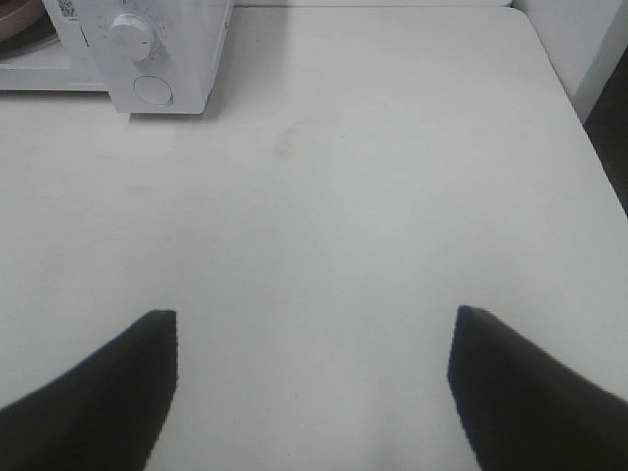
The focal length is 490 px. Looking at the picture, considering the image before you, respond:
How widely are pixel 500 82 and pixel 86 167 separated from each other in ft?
1.51

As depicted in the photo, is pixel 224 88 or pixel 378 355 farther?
pixel 224 88

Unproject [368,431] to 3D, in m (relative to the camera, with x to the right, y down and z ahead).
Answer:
(0.036, 0.140, 0.322)

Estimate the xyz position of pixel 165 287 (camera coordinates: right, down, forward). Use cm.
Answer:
(-11.9, 5.7, 39.3)

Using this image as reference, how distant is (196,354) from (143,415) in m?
0.27

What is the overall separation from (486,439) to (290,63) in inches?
21.60

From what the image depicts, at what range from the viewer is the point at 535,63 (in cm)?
59.7

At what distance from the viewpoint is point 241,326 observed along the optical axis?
0.37 m

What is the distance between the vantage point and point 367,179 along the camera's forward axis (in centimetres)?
47.1

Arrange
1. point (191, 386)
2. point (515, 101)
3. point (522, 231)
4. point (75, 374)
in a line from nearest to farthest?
point (75, 374), point (191, 386), point (522, 231), point (515, 101)

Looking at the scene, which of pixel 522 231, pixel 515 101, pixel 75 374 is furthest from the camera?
pixel 515 101

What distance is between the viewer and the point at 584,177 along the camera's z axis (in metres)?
0.47

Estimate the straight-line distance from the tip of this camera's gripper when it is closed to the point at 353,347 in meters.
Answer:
0.25

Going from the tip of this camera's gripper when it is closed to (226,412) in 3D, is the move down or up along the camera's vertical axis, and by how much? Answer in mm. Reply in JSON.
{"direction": "down", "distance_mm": 100}

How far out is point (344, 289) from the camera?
15.42 inches

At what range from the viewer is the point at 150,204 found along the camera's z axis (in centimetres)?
45.1

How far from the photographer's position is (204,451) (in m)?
0.31

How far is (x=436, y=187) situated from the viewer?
46.4cm

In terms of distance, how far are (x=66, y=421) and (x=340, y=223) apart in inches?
14.58

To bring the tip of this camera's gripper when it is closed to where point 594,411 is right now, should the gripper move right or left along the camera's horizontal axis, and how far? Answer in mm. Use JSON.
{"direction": "right", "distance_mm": 42}

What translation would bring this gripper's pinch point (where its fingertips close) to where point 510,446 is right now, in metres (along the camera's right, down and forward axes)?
(0.036, 0.011, -0.029)

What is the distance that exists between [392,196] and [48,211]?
312 mm

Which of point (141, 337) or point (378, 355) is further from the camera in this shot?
point (378, 355)

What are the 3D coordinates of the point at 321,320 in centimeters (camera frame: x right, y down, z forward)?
(0.6, 8.0, 37.4)

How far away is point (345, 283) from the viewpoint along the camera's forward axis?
396 mm

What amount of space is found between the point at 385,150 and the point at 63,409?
44.8cm
